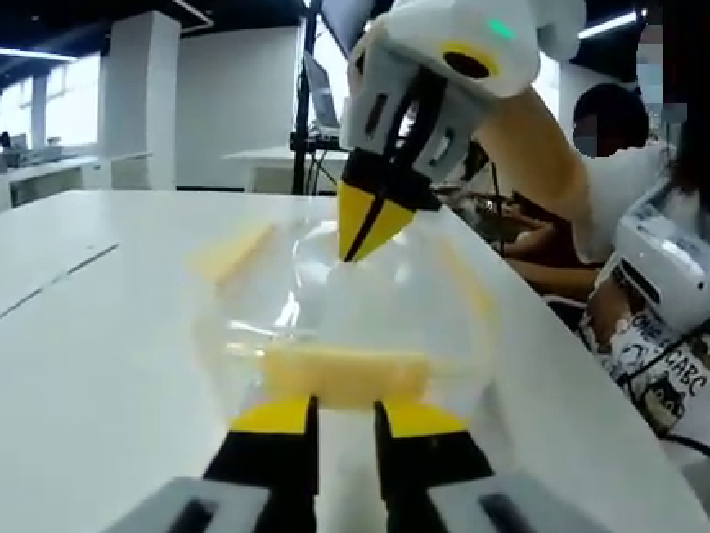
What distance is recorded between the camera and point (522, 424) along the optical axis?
18.3 cm

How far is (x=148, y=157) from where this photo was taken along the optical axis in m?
3.495

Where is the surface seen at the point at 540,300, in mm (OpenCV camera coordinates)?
(209, 41, 348)

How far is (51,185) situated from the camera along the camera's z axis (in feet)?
6.862

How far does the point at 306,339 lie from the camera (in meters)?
0.262

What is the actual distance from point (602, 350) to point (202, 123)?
5.544 m

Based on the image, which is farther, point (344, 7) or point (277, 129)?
point (277, 129)

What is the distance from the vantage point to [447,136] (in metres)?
0.193

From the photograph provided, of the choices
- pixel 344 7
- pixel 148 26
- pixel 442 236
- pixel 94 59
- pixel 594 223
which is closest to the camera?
pixel 594 223

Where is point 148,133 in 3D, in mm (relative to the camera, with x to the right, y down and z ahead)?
(-2528, -1588, 3437)

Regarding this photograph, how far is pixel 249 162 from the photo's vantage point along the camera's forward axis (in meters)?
2.138

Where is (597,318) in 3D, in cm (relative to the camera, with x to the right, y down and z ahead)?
(27.1, 6.3, 31.4)

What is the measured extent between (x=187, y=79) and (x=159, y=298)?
18.290 ft

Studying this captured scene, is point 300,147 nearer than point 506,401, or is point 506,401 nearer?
point 506,401

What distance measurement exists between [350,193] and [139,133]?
444.4 centimetres

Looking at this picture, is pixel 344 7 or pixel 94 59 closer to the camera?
pixel 344 7

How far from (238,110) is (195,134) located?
796mm

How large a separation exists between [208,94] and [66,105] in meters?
2.855

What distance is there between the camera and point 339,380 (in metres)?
0.122

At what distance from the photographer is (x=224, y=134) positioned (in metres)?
4.692

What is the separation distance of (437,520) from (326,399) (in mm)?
78

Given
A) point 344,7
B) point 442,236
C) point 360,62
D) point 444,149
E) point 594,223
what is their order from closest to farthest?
point 360,62
point 444,149
point 594,223
point 442,236
point 344,7

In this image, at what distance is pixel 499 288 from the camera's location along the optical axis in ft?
1.231
